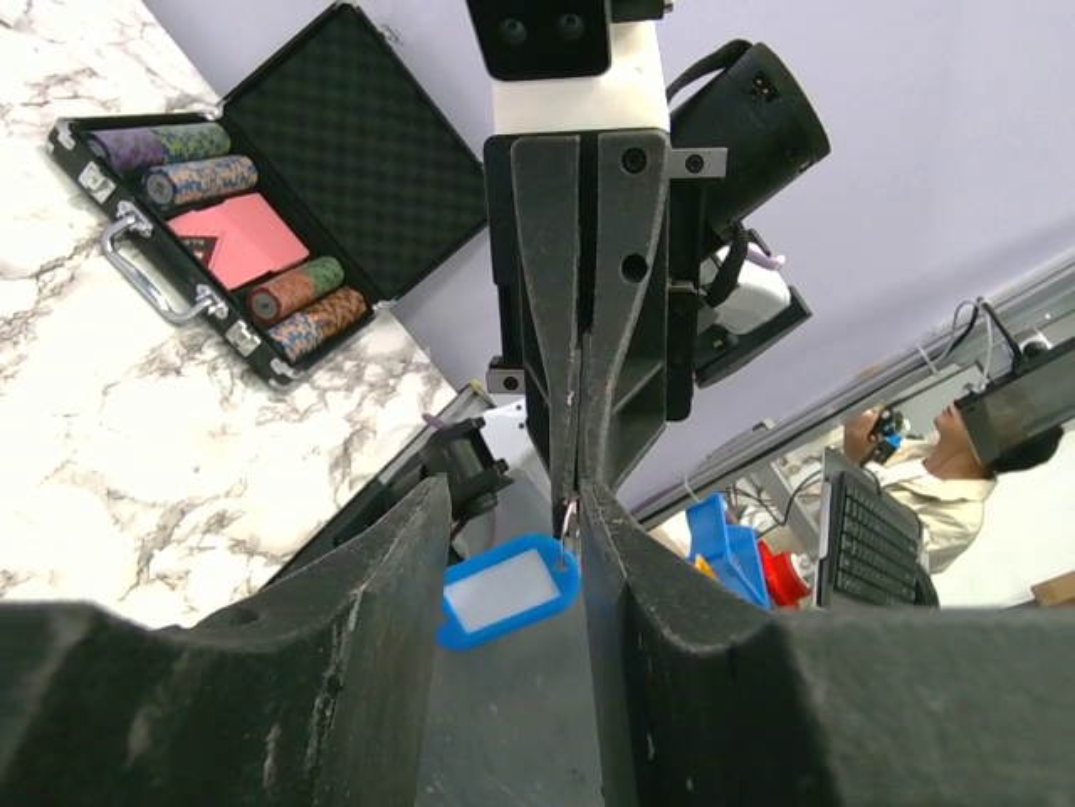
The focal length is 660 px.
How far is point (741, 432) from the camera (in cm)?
88.2
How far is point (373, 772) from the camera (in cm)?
8.0
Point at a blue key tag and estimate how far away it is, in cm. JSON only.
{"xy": [524, 580], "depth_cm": 17.0}
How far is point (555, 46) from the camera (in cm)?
20.6
